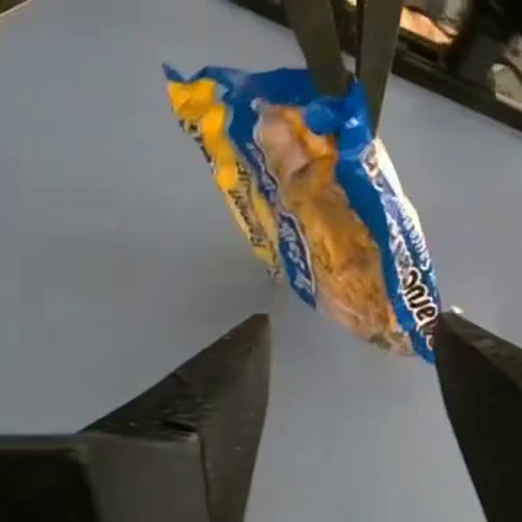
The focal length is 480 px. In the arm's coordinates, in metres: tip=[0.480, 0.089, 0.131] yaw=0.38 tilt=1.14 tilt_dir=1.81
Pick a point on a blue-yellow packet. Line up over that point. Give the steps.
Blue-yellow packet: at (316, 218)
Where the gripper would land: (257, 503)
Gap right in the picture ≈ -0.011 m (measured in the arm's xy plane; from this camera angle, the point appears right of the landing spot)
Gap up in the picture ≈ 0.045 m
Picture right, in the arm's axes = (cos(yaw), sin(yaw)) = (cos(0.38), sin(0.38)) = (0.929, 0.371)
Picture up, in the arm's axes = (-sin(yaw), cos(yaw)) = (-0.371, 0.929)
Move = gap right * picture right + gap up * picture up = -0.011 * (0.929, 0.371) + 0.045 * (-0.371, 0.929) = (-0.027, 0.038) m
New position = tip + move = (0.480, 0.089) + (-0.027, 0.038) = (0.453, 0.127) m
Distance to move = sqrt((-0.027)^2 + 0.038^2) = 0.047 m
Lined up before the move (within 0.02 m)? 0.047 >= 0.02, so no
